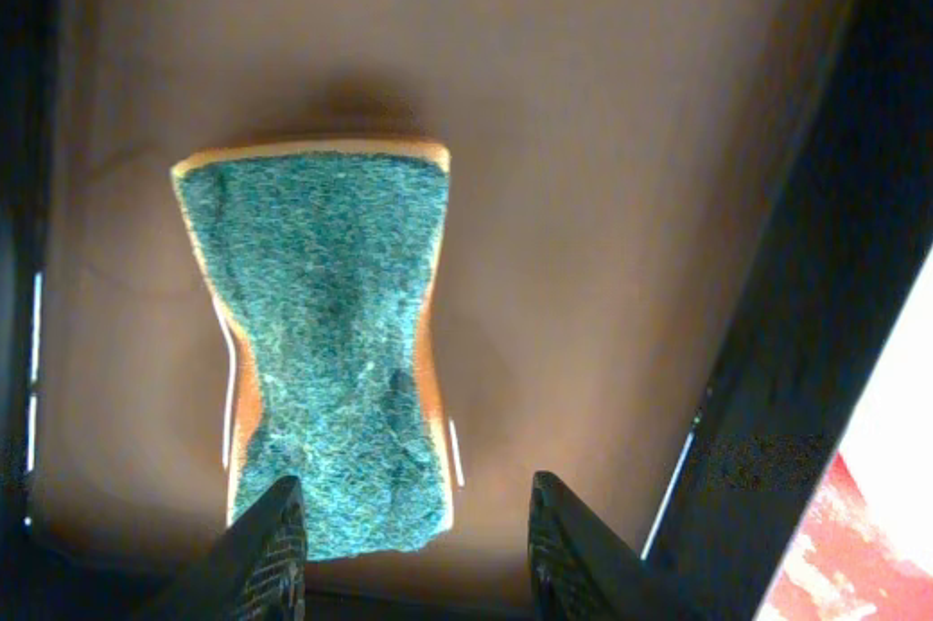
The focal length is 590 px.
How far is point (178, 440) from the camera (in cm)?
15.0
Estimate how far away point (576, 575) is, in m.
0.067
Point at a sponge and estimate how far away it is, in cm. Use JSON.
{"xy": [314, 214], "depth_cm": 10.9}
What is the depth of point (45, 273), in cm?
13.4
